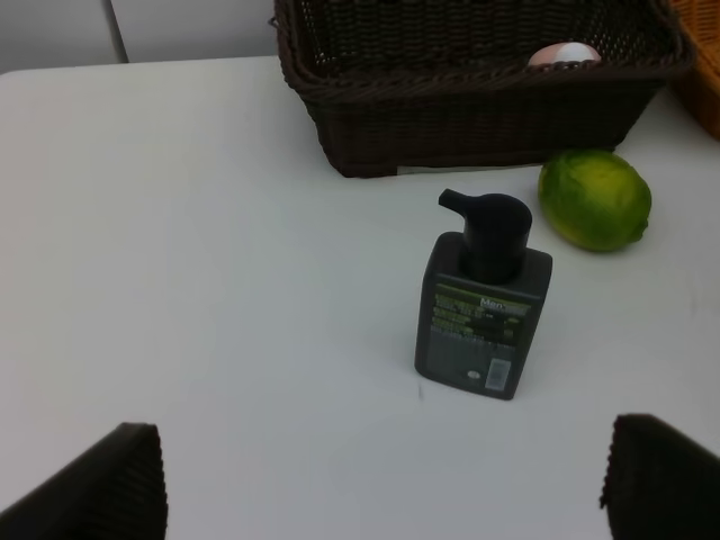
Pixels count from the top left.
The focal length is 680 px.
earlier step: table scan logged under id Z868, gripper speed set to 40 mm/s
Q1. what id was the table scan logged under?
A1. Z868

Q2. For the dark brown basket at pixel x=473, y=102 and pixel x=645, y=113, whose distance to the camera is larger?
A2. That's pixel x=645, y=113.

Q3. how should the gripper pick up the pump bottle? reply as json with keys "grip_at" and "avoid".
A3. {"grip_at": "the sides of the main body", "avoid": "pressing down on the pump head"}

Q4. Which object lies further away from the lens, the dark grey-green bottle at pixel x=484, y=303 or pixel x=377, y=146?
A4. Pixel x=377, y=146 sits farther back.

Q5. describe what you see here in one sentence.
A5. a dark pump bottle stands on a white table near a green citrus fruit and a dark brown woven basket, with the gripper's dark fingers at the bottom corners.

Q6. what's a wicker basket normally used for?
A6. it's normally used for holding or carrying things.

